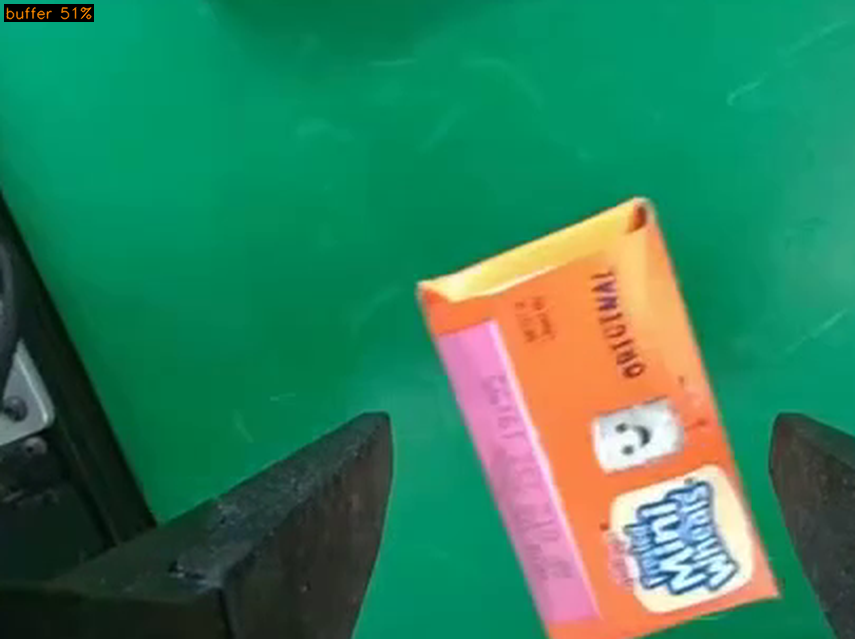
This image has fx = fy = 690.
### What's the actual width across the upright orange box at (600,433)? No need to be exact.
roughly 40 mm

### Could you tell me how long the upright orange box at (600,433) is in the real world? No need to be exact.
roughly 68 mm

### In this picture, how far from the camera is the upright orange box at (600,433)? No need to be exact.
roughly 111 mm

